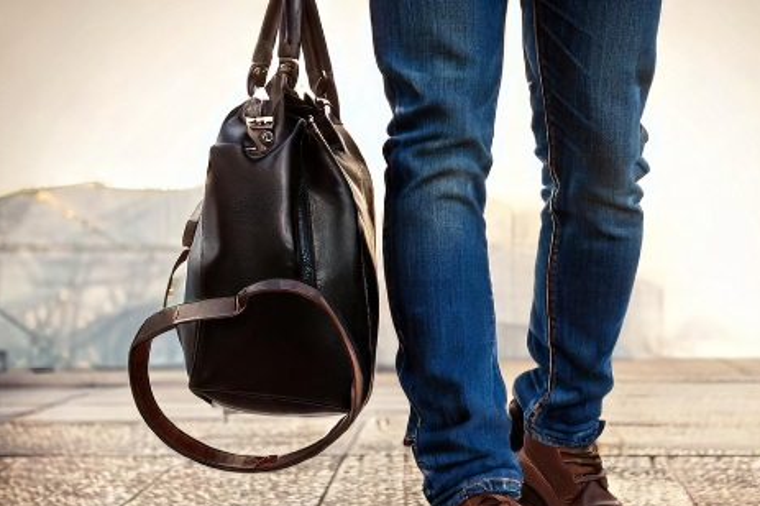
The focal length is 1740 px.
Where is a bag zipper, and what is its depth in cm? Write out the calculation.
Location: (304, 234)
Edges: (301, 168), (309, 285)
Size in the image = √((309 − 301)² + (285 − 168)²) = 117 px
Actual size ≈ 11.2 cm
Depth = focal length × actual size / size in the image = 1740 × 11.2 / 117 = 166.6 cm
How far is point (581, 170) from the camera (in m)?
1.878
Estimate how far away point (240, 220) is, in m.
1.671
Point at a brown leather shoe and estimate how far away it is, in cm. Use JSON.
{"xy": [575, 498], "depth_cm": 195.7}
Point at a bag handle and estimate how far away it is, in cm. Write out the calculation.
Location: (217, 314)
Edges: (128, 368), (363, 385)
Size in the image = √((363 − 128)² + (385 − 368)²) = 236 px
Actual size ≈ 22.9 cm
Depth = focal length × actual size / size in the image = 1740 × 22.9 / 236 = 168.8 cm
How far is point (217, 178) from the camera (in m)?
1.679
